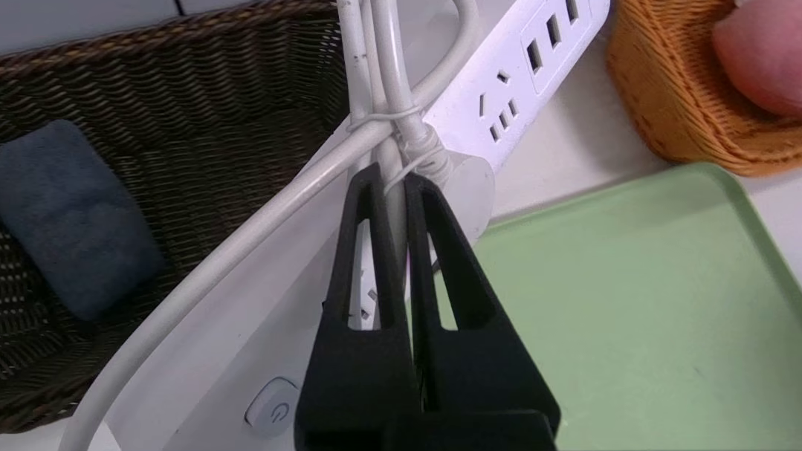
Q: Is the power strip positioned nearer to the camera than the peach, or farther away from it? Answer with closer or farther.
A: closer
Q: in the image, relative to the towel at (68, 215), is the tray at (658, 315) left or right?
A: right
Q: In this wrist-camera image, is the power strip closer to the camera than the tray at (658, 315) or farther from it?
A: closer
